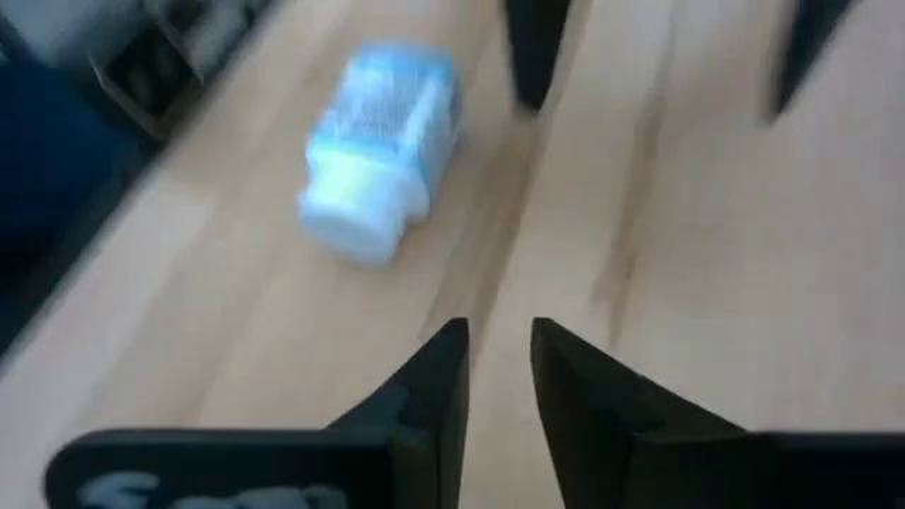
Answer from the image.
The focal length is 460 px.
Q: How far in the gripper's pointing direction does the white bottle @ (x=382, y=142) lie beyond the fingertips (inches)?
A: 3.2 in
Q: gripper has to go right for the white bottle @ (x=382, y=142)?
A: no
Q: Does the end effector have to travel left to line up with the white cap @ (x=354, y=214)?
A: yes
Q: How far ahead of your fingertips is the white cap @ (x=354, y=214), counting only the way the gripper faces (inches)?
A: 2.5 in
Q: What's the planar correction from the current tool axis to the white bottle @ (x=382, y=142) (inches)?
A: 1.5 in to the left, 1.4 in up
